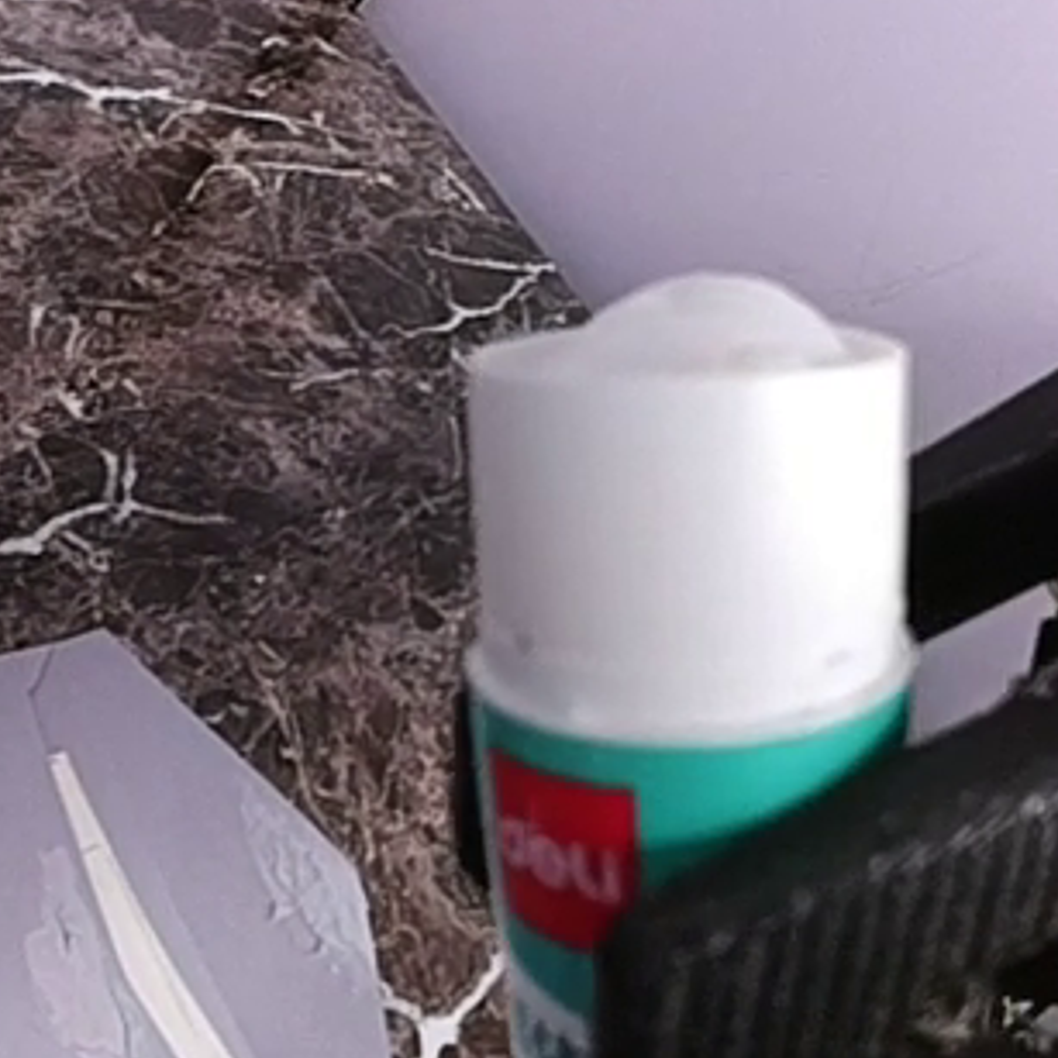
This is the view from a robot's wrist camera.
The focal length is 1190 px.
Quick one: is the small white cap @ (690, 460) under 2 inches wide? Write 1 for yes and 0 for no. 1
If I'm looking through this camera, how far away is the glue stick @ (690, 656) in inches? Somewhere near 2.2 inches.
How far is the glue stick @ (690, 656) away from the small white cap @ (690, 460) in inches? Approximately 0.4 inches.
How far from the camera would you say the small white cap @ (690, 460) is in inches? Roughly 2.1 inches.
